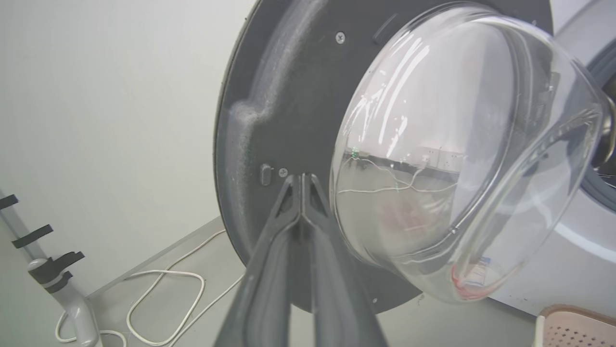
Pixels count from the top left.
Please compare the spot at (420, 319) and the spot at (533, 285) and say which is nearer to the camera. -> Comparing the spot at (420, 319) with the spot at (533, 285), the nearer to the camera is the spot at (533, 285).
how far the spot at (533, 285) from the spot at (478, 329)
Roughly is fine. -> A straight line from the spot at (533, 285) to the spot at (478, 329) would be 16 cm long.
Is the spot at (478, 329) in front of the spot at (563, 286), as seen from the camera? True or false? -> False
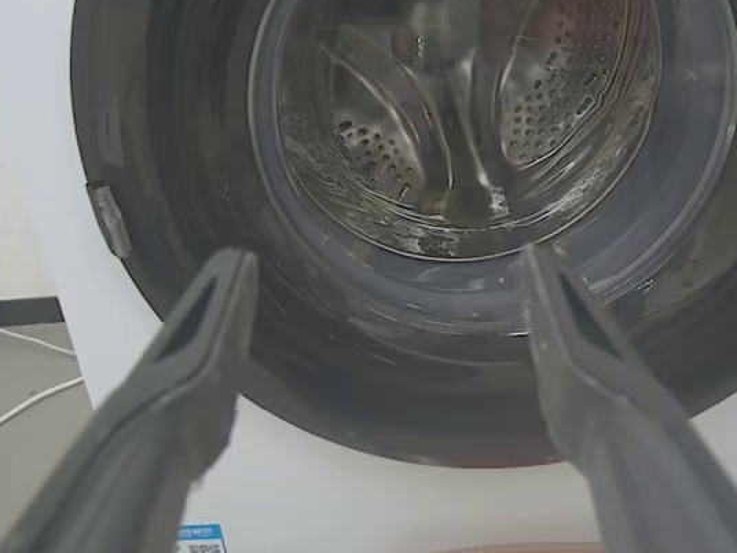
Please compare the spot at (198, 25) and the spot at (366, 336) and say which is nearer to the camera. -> Comparing the spot at (198, 25) with the spot at (366, 336), the nearer to the camera is the spot at (198, 25).
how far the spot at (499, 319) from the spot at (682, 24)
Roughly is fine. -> A straight line from the spot at (499, 319) to the spot at (682, 24) would be 24 cm long.
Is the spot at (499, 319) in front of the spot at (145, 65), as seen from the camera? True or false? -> False
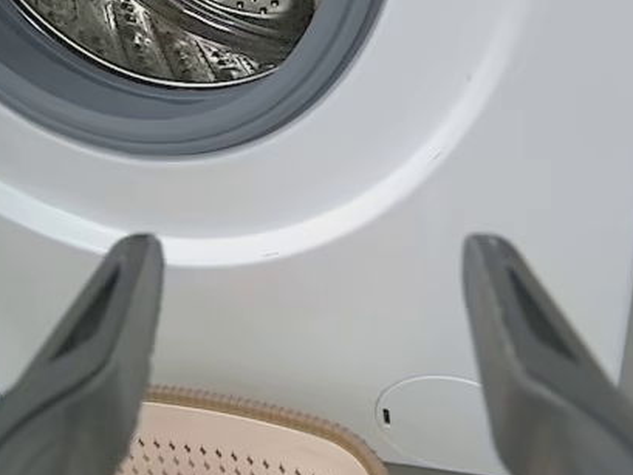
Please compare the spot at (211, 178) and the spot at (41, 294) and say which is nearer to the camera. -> Comparing the spot at (211, 178) with the spot at (41, 294), the nearer to the camera is the spot at (211, 178).
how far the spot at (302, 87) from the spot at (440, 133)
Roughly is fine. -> A straight line from the spot at (302, 87) to the spot at (440, 133) would be 9 cm long.
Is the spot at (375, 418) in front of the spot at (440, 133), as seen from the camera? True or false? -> False
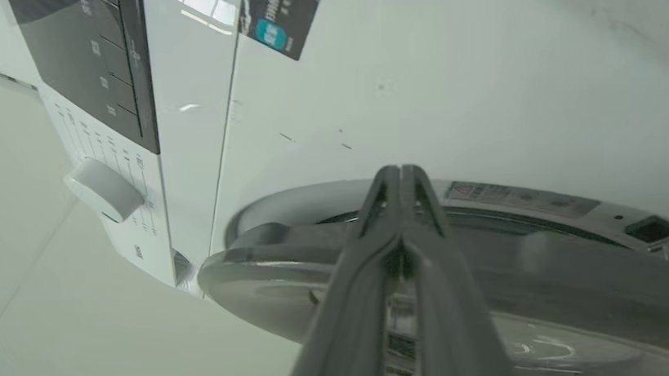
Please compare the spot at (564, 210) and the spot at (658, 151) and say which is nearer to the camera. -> Comparing the spot at (564, 210) with the spot at (658, 151), the nearer to the camera is the spot at (658, 151).
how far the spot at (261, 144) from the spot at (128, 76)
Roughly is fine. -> A straight line from the spot at (261, 144) to the spot at (128, 76) would be 7 cm long.
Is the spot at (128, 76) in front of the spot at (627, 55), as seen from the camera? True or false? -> False
